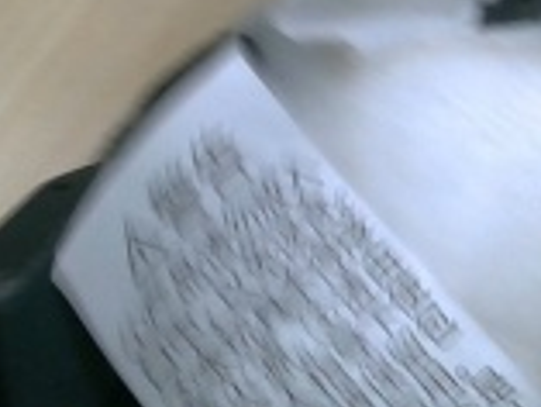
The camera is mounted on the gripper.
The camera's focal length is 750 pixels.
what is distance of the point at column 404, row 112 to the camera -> Close to 4.4 inches.
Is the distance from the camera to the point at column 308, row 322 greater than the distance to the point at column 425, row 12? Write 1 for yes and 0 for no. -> 0
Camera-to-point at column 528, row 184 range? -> Close to 4.5 inches.
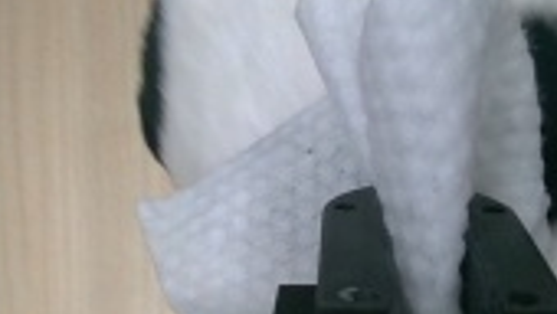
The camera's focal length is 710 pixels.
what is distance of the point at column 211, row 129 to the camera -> Close to 8.9 inches.
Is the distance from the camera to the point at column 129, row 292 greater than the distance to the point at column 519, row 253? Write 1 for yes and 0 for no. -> 1
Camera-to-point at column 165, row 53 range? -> Close to 9.9 inches.
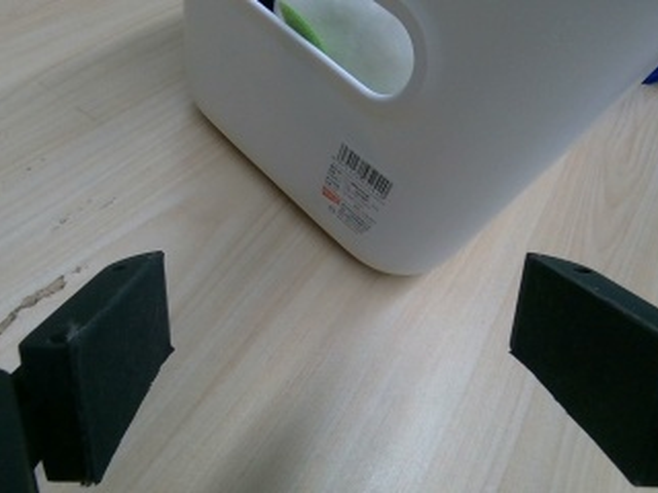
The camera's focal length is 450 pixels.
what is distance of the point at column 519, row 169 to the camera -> Close to 6.1 inches.
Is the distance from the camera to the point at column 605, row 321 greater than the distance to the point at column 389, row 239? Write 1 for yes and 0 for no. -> 0
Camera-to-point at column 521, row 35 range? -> Close to 4.6 inches.
